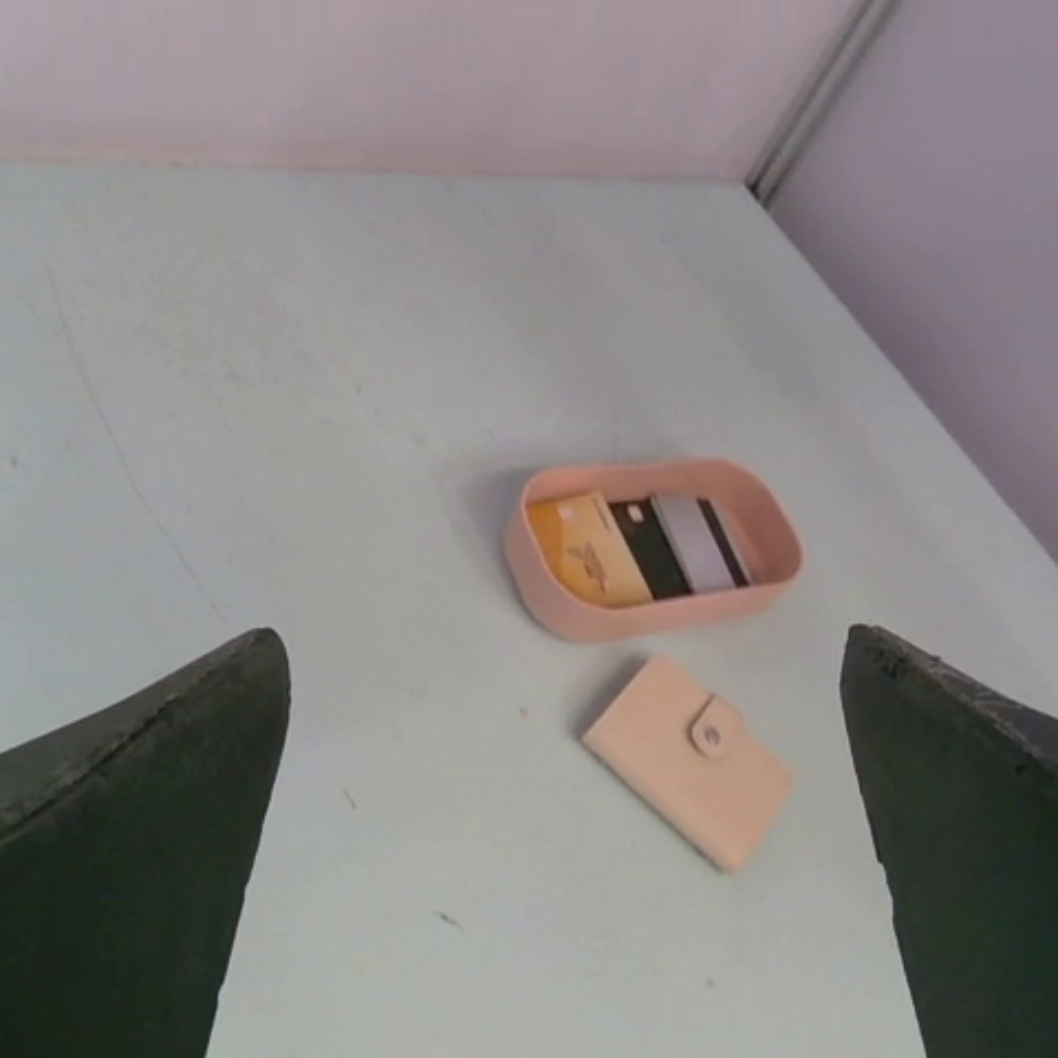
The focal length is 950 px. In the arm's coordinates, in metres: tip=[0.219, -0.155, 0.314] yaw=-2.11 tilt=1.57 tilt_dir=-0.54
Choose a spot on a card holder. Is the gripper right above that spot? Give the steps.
Card holder: at (668, 737)
Going straight down, the gripper lands at: (271, 1041)
Offset right in the picture ≈ 0.177 m
Offset up in the picture ≈ 0.157 m
Picture right, in the arm's axes = (cos(yaw), sin(yaw)) = (cos(-2.11), sin(-2.11)) = (-0.513, -0.858)
Picture up, in the arm's axes = (-sin(yaw), cos(yaw)) = (0.858, -0.513)
Move = offset right * picture right + offset up * picture up = 0.177 * (-0.513, -0.858) + 0.157 * (0.858, -0.513) = (0.044, -0.232) m
Target = tip + move = (0.219, -0.155) + (0.044, -0.232) = (0.263, -0.387) m
Length of the move = sqrt(0.044^2 + (-0.232)^2) = 0.236 m
Lined up (within 0.02 m)? 0.236 >= 0.02, so no
